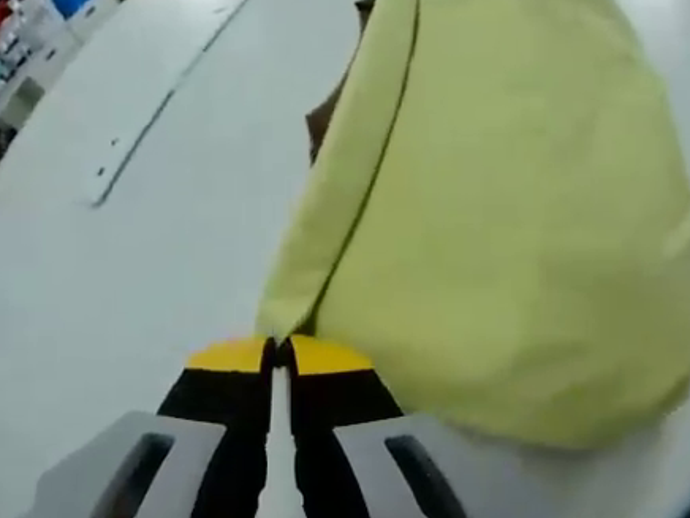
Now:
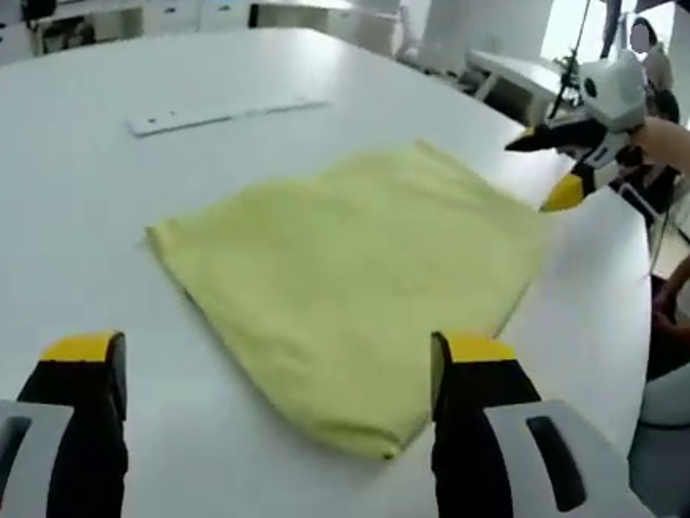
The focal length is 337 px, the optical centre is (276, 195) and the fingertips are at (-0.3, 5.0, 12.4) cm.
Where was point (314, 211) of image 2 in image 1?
[382, 130]
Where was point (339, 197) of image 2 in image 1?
[381, 78]
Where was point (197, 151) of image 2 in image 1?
[168, 160]
